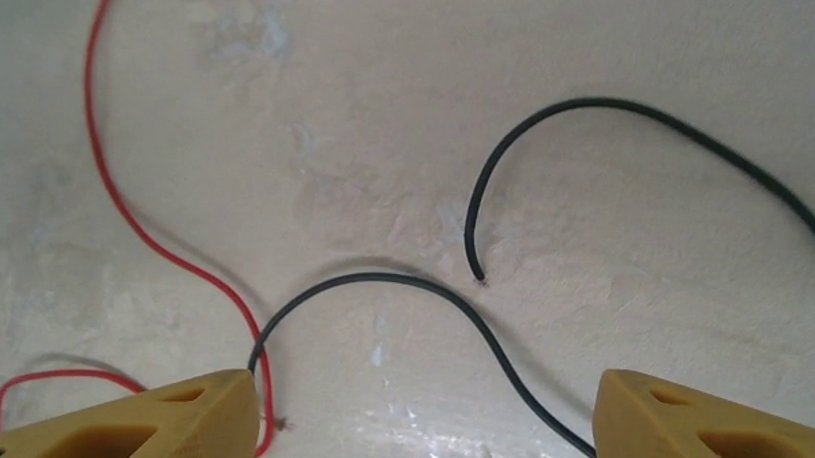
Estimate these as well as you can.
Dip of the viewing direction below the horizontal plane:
66°
